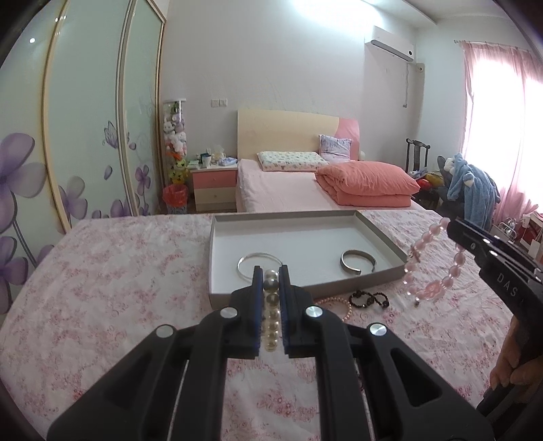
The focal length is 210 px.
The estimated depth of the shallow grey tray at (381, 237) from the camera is 38.1 centimetres.
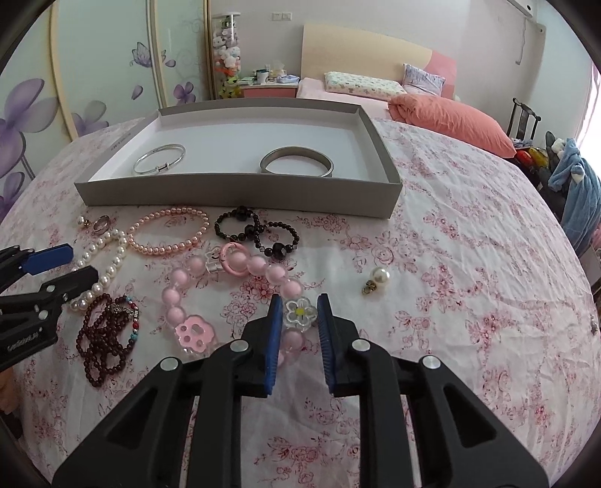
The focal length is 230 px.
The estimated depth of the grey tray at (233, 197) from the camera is 16.9 centimetres.
